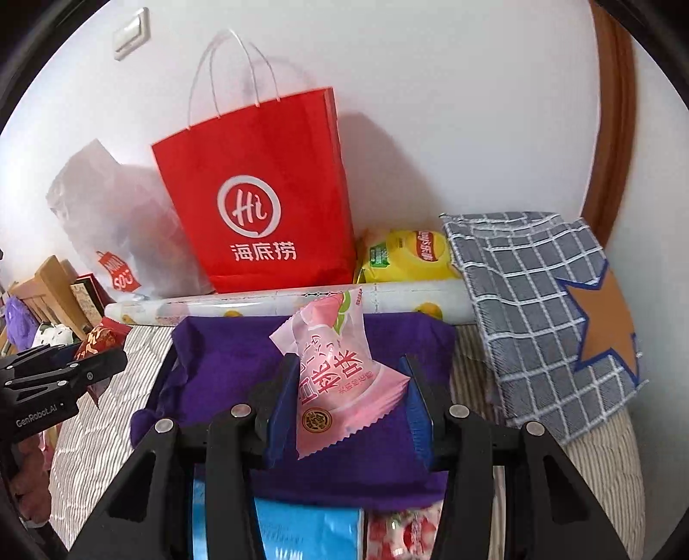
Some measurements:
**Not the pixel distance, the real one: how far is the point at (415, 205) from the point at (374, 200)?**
My estimate is 6.5 cm.

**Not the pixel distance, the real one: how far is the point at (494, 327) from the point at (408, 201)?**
My estimate is 24.2 cm.

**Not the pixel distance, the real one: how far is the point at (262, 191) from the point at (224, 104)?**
My estimate is 18.4 cm.

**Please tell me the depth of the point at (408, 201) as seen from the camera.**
I'd say 38.8 cm.

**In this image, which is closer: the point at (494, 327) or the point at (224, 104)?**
The point at (494, 327) is in front.

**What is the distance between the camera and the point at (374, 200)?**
Estimated at 39.1 cm.

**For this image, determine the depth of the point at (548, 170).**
It's roughly 31.6 cm from the lens.

